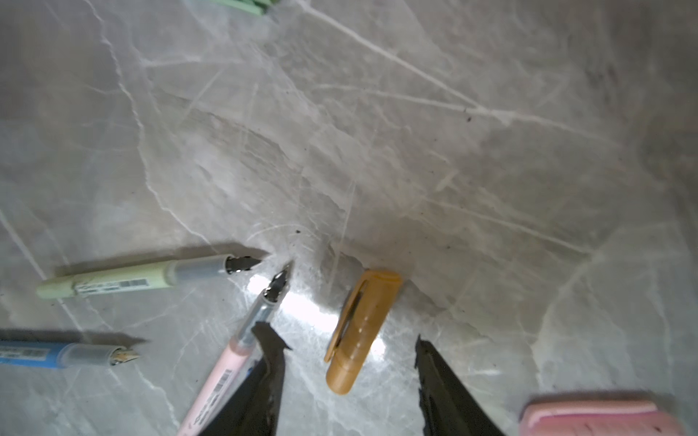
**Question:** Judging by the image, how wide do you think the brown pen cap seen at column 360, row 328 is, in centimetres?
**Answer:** 1.8 centimetres wide.

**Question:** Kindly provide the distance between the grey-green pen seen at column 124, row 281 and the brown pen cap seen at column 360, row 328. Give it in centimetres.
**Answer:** Roughly 11.4 centimetres.

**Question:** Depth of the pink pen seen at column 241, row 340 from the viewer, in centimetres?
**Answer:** 11.7 centimetres or so.

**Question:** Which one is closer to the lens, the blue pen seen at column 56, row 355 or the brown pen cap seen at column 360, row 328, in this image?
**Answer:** That's the brown pen cap.

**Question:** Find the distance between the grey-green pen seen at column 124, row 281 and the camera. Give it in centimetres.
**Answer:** Roughly 11.7 centimetres.

